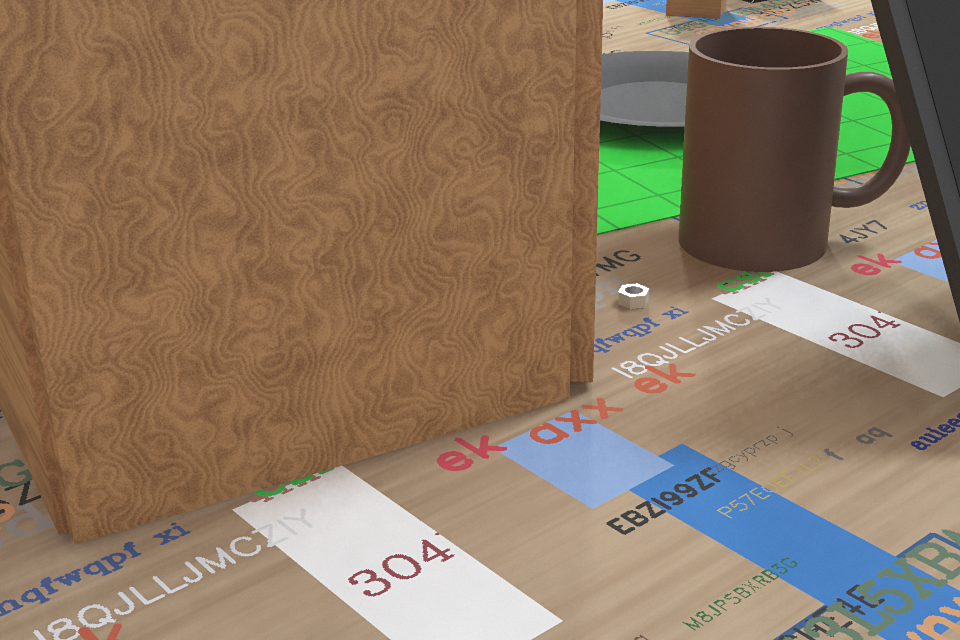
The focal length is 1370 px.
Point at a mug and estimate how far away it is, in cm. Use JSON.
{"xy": [771, 146], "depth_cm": 64.2}
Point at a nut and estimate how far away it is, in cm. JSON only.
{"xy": [633, 296], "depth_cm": 63.4}
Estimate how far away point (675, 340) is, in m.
0.609
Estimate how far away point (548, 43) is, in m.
0.490
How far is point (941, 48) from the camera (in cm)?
52.3
